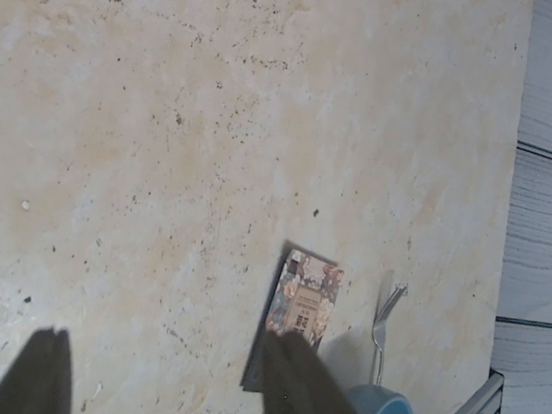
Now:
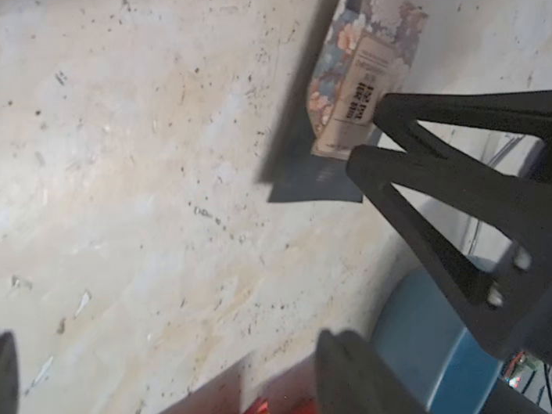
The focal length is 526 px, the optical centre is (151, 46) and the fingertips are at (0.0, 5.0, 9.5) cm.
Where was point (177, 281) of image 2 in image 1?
[154, 382]
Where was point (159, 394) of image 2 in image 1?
out of view
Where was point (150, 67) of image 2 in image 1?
[145, 236]
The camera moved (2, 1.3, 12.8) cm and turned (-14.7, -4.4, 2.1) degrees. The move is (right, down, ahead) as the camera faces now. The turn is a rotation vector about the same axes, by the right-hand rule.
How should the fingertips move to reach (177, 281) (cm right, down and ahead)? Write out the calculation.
Match in image 1: (154, 382)
Lens distortion: small, but non-square pixels can throw off triangulation
Estimated depth ≈ 18.6 cm
Right of the camera ≈ 0.9 cm
Down from the camera ≈ 7.7 cm
From the fingertips = (right, down, depth) − fingertips = (0.9, 7.7, 18.6) − (0.0, 5.0, 9.5) = (0.9, 2.7, 9.1) cm
Between the fingers? no
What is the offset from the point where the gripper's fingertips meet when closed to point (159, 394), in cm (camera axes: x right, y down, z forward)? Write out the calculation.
Match in image 1: out of view, so can't triangulate
Estimated depth ≈ 19.8 cm
Right of the camera ≈ 0.3 cm
Down from the camera ≈ 12.2 cm
From the fingertips = (right, down, depth) − fingertips = (0.3, 12.2, 19.8) − (0.0, 5.0, 9.5) = (0.3, 7.2, 10.3) cm
Between the fingers? no
